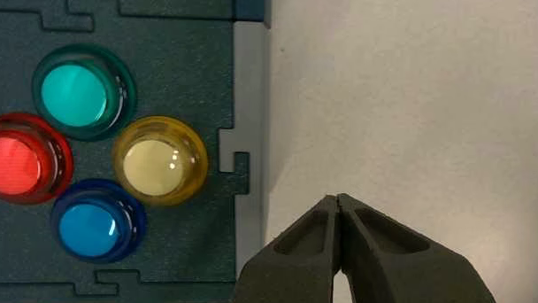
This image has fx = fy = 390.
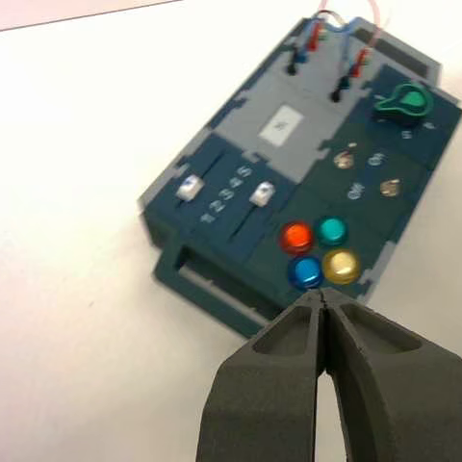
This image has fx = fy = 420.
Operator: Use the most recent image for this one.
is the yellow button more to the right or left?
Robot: right
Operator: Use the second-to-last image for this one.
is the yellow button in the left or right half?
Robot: left
